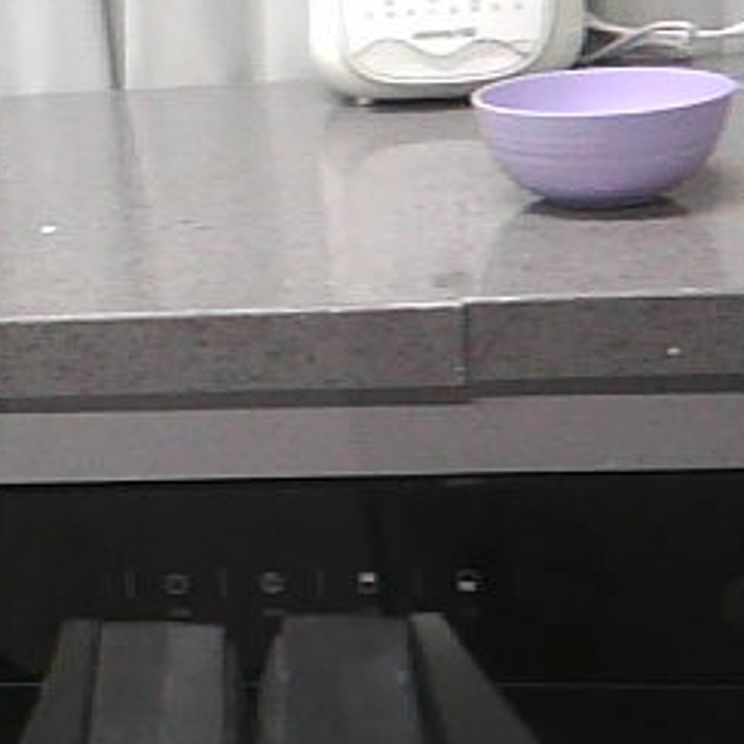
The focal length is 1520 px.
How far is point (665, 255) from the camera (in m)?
0.705
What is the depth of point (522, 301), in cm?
66.2
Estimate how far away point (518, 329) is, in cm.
66.7
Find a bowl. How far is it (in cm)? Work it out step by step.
Pixel: (607, 133)
Edge pixels: (485, 137), (717, 137)
Size in pixels = 717 − 485 = 232 px
Physical size ≈ 11.5 cm
Distance = focal length × physical size ÷ size in pixels = 1520 × 11.5 ÷ 232 = 75.3 cm
